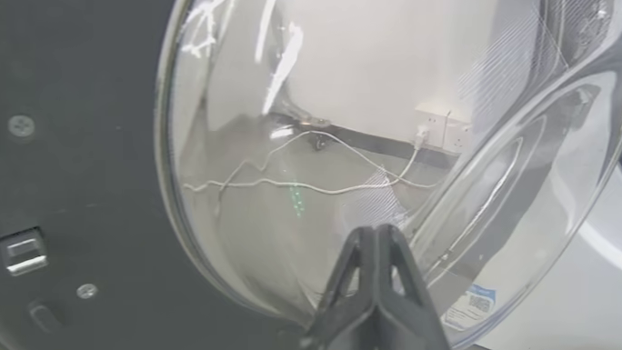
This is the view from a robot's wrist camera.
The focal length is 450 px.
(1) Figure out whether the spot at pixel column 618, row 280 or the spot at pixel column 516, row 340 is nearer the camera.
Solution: the spot at pixel column 618, row 280
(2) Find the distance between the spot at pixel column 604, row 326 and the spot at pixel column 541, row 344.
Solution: 3.8 inches
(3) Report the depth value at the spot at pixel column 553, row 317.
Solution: 22.0 inches
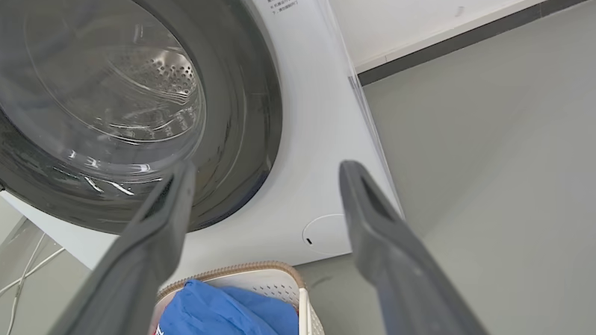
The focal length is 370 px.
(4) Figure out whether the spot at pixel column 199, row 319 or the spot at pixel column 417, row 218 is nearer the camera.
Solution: the spot at pixel column 199, row 319
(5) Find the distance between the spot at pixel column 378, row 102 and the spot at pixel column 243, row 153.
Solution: 26.0 inches
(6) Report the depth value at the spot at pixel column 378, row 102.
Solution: 41.0 inches
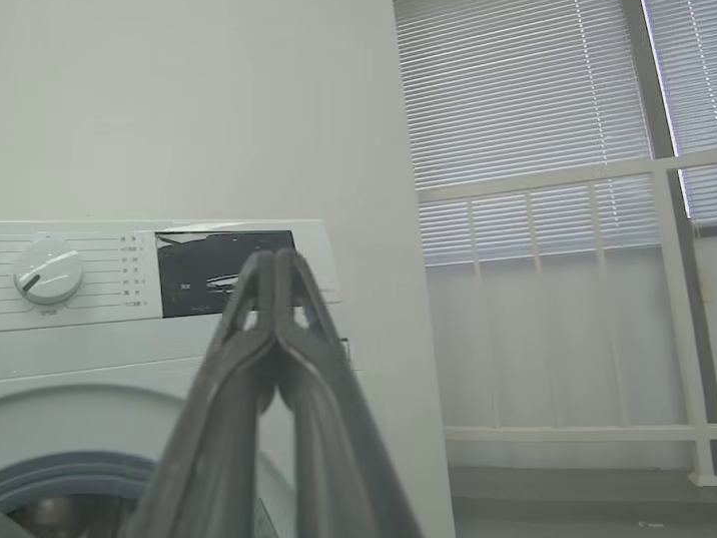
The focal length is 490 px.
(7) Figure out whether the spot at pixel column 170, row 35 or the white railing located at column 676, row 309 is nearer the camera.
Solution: the spot at pixel column 170, row 35
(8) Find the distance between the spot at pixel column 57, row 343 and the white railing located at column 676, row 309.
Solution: 72.2 inches
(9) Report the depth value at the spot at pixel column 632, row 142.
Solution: 66.8 inches
